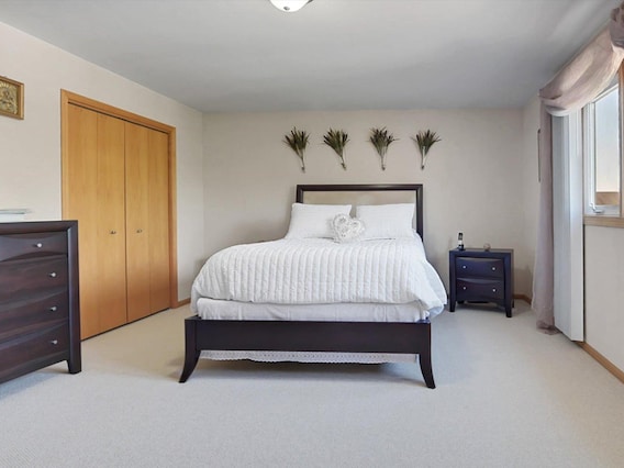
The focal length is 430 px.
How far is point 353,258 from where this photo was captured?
2671mm

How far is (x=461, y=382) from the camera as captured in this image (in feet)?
8.50

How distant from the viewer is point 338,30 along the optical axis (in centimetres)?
292

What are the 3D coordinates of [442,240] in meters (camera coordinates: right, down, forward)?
(1.55, 0.07, 5.11)

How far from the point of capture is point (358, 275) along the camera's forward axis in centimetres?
262

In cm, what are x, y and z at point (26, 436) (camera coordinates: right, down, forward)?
(-134, 95, 199)

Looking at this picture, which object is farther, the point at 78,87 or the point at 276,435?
the point at 78,87

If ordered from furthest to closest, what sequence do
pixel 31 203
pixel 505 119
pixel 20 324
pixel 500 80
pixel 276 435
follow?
pixel 505 119 > pixel 500 80 > pixel 31 203 > pixel 20 324 > pixel 276 435

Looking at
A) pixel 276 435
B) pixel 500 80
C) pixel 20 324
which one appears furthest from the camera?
pixel 500 80

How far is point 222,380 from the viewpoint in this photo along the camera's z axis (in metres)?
2.67

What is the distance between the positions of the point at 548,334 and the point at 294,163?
324 centimetres

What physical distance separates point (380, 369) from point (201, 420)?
1.23 m

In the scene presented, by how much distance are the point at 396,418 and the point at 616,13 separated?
2.35m

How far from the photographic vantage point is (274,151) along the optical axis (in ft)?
17.3

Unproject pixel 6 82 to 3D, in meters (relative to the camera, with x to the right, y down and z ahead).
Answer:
(-2.06, -1.02, 2.86)

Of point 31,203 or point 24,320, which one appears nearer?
point 24,320

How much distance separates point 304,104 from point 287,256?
271 cm

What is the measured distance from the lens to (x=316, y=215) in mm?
4571

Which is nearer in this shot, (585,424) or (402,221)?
(585,424)

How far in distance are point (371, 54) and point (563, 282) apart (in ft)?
7.66

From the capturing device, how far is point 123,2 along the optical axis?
2.54 meters

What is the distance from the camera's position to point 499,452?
183 cm

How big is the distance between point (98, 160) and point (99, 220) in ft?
1.70
